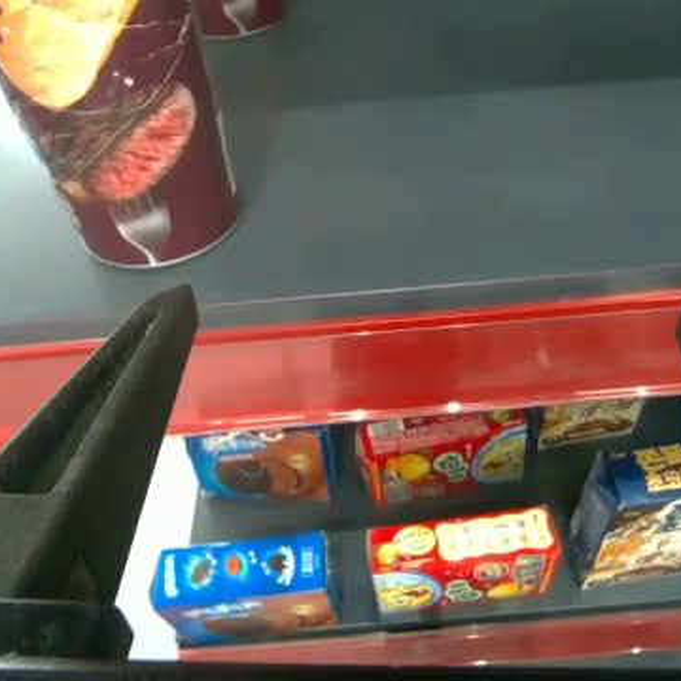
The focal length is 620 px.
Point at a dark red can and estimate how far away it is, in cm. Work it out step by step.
Pixel: (116, 123)
Endpoints: (35, 148), (204, 64)
Apparent size = √((204 − 35)² + (148 − 64)²) = 189 px
Physical size ≈ 6.2 cm
Depth = focal length × physical size / apparent size = 620 × 6.2 / 189 = 20.3 cm
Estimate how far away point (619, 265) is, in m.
0.219
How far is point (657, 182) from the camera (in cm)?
25.2
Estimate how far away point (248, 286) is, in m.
0.222
